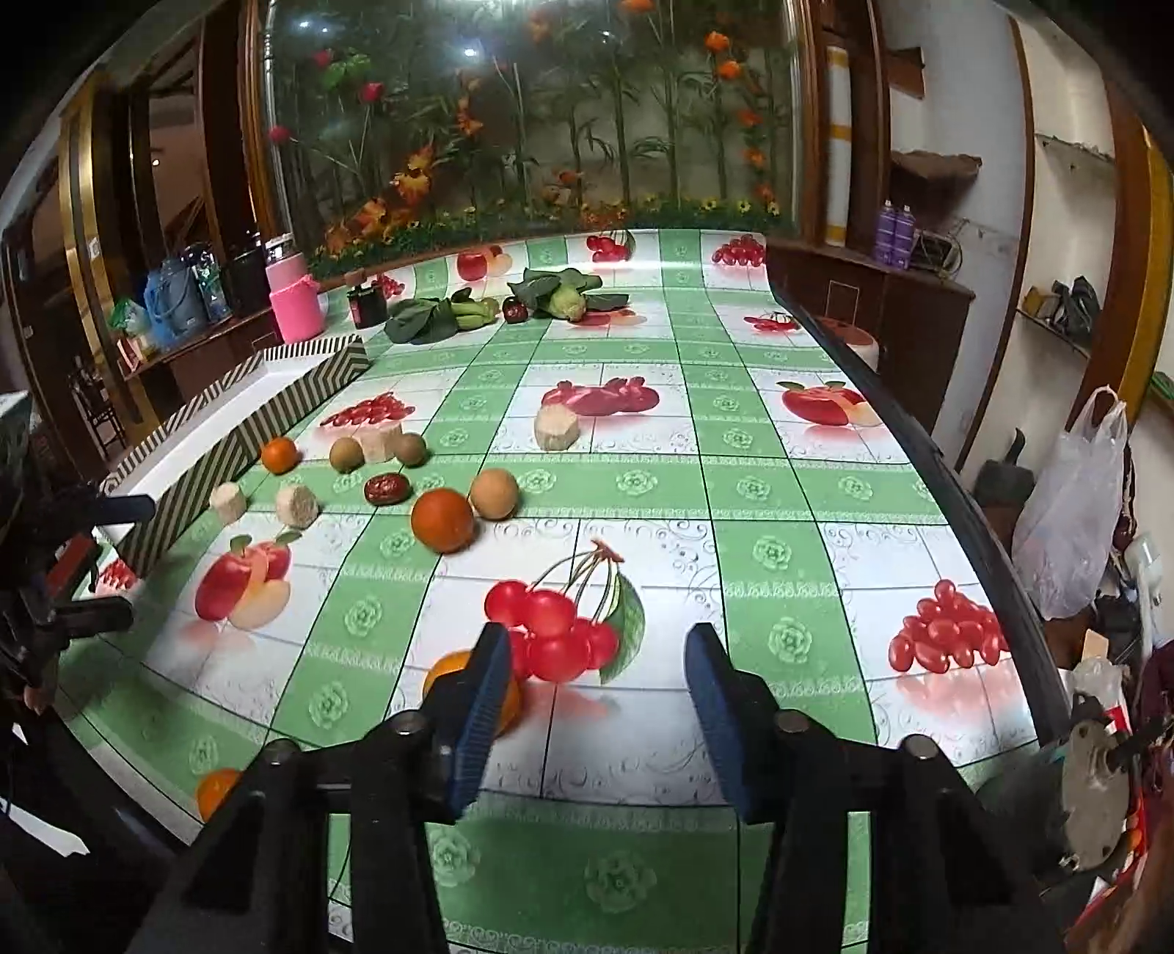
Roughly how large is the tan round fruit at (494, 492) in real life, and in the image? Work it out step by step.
True size ≈ 2.9 cm
Opposite edges: (494, 468), (494, 519)
Size in the image = 519 - 468 = 51 px
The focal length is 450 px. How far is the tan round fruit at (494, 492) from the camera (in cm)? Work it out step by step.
Distance = focal length * true size / size in the image = 450 * 2.9 / 51 = 25.6 cm
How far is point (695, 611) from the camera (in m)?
0.212
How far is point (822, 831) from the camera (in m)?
0.047
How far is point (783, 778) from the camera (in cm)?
6.2
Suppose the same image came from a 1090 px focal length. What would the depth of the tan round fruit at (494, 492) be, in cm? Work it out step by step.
Distance = focal length * true size / size in the image = 1090 * 2.9 / 51 = 62.0 cm
